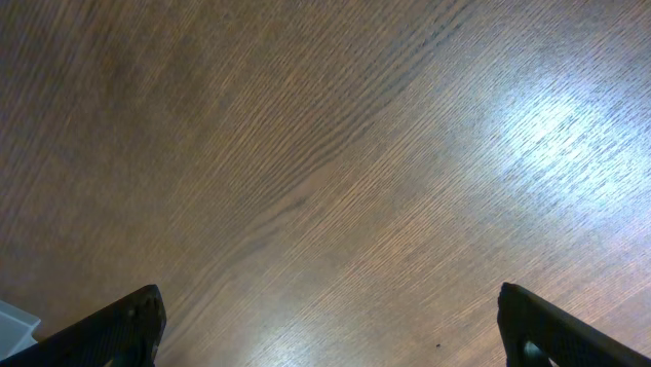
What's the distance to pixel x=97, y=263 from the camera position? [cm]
Depth: 28.2 centimetres.

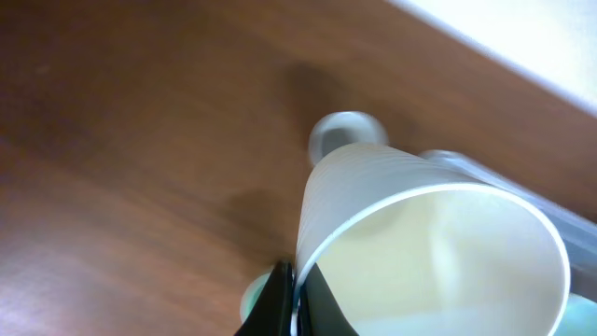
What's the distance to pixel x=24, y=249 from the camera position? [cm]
Depth: 36.3 centimetres.

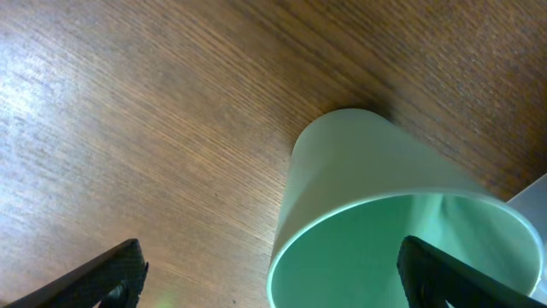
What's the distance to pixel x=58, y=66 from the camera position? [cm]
Depth: 13.6 centimetres.

